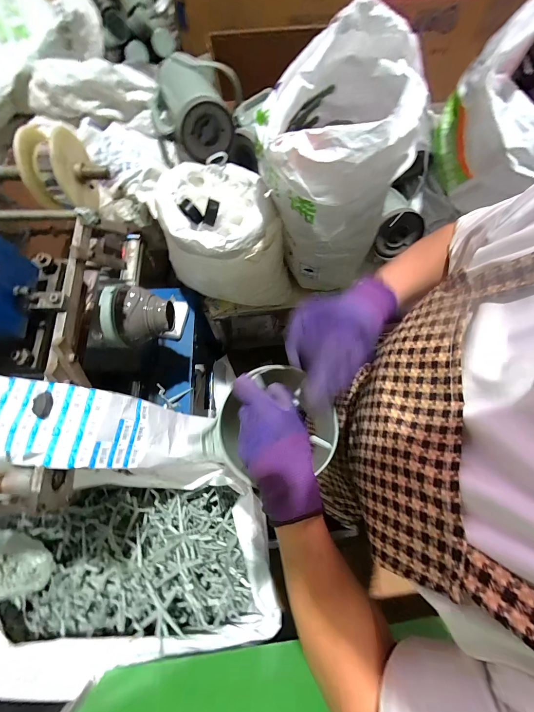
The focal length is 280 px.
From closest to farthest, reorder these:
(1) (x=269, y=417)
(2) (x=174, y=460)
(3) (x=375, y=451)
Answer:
1. (3) (x=375, y=451)
2. (1) (x=269, y=417)
3. (2) (x=174, y=460)

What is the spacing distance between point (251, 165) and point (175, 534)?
111.1 cm

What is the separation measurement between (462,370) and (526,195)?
0.644ft

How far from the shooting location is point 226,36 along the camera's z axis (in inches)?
61.05

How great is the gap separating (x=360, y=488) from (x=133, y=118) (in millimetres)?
1237

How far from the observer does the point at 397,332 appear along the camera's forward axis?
0.301 meters

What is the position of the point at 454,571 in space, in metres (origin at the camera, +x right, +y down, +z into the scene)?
(0.122, 0.140, 0.183)

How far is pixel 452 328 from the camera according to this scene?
9.68 inches

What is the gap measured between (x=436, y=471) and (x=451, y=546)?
0.048 m

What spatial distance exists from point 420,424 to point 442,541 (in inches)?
3.36

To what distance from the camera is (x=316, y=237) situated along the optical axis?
0.735 meters

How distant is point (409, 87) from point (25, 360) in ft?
2.841

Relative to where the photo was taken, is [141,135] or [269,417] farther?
[141,135]

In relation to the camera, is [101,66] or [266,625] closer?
[266,625]

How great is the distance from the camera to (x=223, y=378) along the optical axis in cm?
139.7

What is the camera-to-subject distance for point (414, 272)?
382 millimetres

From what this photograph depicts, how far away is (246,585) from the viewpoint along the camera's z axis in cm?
71.8

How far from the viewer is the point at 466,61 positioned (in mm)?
1640

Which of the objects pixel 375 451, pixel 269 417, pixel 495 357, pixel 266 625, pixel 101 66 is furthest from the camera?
pixel 101 66

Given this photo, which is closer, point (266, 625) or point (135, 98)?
point (266, 625)

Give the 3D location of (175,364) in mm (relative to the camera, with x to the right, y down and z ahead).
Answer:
(-305, 27, 925)

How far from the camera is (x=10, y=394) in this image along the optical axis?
38.6 cm

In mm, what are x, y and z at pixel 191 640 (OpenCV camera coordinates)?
(-162, 606, 601)
